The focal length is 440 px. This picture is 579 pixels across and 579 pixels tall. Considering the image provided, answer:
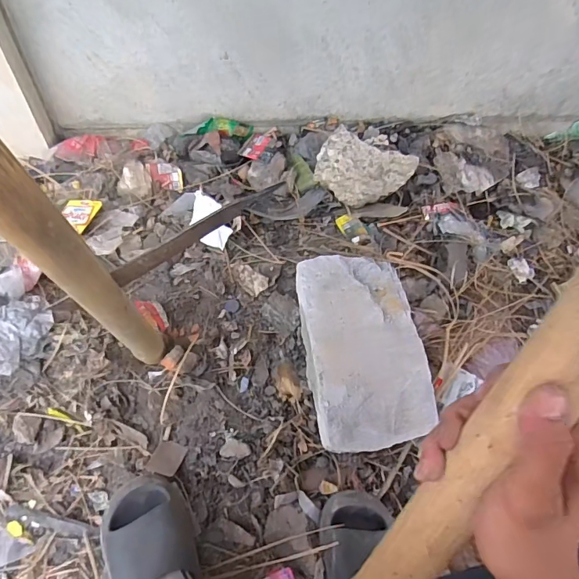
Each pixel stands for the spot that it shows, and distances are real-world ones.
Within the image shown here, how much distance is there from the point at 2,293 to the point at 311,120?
0.786 meters

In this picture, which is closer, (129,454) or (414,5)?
(129,454)

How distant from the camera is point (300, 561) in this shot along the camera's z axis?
2.218 ft

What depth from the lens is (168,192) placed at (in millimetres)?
1039

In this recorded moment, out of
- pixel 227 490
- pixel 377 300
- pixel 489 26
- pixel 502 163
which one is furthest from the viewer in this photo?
pixel 502 163

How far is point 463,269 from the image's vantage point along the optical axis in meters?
0.913

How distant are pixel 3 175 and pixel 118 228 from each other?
0.616 m

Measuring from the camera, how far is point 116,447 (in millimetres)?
737

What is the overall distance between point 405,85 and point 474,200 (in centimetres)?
33.1

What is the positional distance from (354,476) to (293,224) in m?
0.573

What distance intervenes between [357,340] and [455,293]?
27.1cm

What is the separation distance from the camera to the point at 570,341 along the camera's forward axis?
21.1cm

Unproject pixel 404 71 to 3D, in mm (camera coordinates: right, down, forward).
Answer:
(272, -514, 1042)

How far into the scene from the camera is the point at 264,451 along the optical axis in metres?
0.747

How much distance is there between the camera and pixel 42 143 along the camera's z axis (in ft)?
3.283

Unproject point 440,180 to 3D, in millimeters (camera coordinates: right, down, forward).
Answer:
(371, -267, 1083)

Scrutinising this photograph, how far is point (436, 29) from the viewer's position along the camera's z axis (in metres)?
0.964

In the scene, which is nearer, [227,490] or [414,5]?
[227,490]

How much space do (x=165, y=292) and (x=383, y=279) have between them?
1.429ft

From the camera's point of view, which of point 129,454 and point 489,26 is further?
point 489,26

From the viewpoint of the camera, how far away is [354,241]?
1.001m

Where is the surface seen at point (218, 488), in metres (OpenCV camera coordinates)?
(-0.116, 0.325, 0.722)

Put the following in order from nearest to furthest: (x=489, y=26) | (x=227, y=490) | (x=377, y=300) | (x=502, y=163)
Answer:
(x=227, y=490), (x=377, y=300), (x=489, y=26), (x=502, y=163)
